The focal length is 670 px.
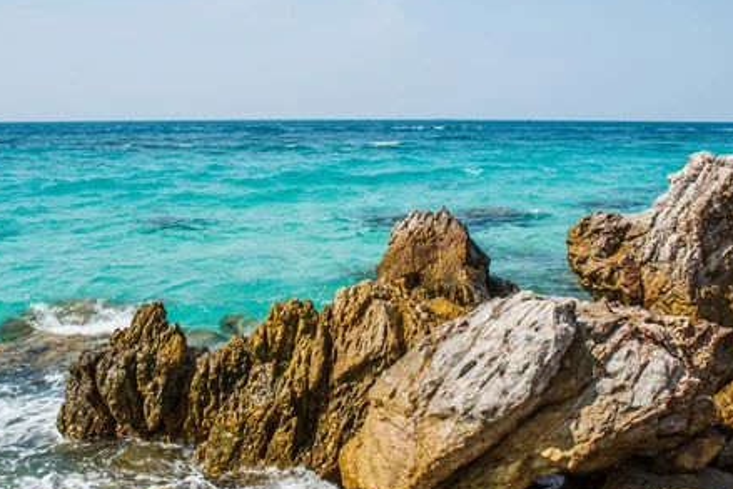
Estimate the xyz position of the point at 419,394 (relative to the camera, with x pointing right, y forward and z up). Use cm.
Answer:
(55, 693, -156)

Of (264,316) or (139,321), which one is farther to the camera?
(264,316)

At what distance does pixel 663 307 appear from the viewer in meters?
11.6

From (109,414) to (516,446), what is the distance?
6.02 m

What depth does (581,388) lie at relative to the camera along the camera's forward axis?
22.8 feet

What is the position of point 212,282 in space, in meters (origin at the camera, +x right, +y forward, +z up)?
(-4.21, 18.38, -1.06)

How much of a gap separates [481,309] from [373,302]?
217 centimetres

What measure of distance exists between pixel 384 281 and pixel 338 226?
47.4 ft

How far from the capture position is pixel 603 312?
7718 mm

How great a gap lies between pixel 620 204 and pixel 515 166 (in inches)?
767

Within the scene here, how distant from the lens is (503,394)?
257 inches

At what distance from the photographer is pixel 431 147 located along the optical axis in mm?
69313

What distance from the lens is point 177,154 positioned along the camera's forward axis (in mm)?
57026

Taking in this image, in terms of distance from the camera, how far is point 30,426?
10.2 metres

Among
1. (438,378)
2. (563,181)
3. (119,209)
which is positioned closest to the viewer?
(438,378)

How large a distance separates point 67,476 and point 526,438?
598 centimetres

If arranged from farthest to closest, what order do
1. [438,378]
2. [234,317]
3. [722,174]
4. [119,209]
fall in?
[119,209] → [234,317] → [722,174] → [438,378]

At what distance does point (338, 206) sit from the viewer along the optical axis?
104 feet

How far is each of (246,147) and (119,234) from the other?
139ft

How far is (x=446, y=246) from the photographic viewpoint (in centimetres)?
1236

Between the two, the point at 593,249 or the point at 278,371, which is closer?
the point at 278,371

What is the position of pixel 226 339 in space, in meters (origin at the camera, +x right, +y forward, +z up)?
(-2.96, 14.14, -2.01)

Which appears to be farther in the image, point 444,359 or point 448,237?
point 448,237
